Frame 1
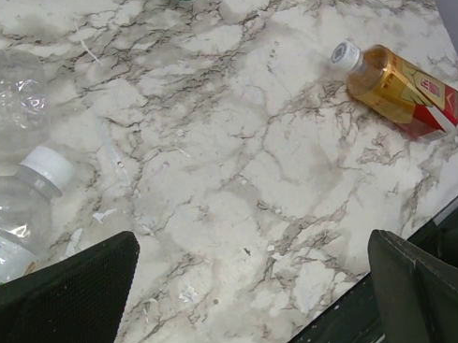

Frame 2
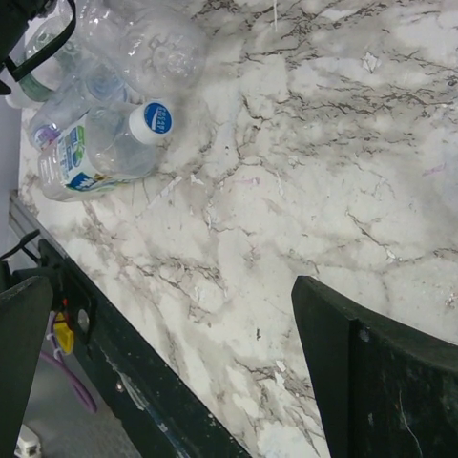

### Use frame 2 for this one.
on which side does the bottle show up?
Left.

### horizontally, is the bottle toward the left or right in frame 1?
Right.

